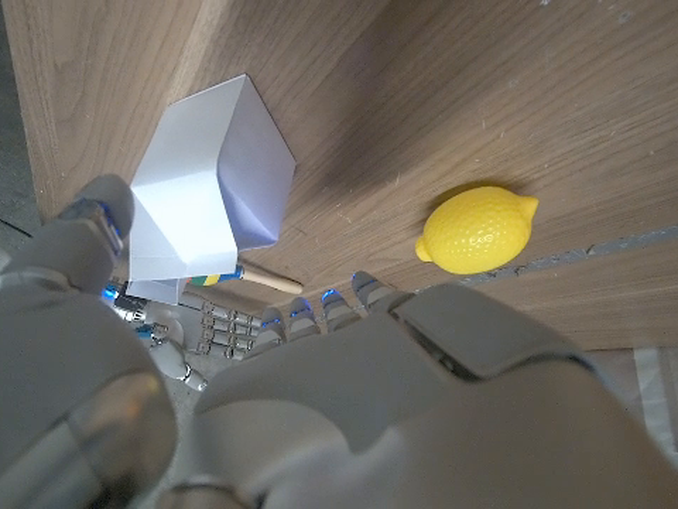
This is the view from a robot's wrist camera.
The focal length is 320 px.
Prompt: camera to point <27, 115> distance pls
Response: 24.9 cm

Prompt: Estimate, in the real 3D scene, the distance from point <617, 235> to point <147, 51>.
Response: 38.3 cm

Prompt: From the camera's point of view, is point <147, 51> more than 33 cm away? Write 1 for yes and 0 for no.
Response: 0

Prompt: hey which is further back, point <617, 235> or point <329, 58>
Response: point <617, 235>

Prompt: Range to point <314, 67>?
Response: 19.9 cm

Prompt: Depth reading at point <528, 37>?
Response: 18.0 cm

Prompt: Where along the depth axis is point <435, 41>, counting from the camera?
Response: 18.4 cm

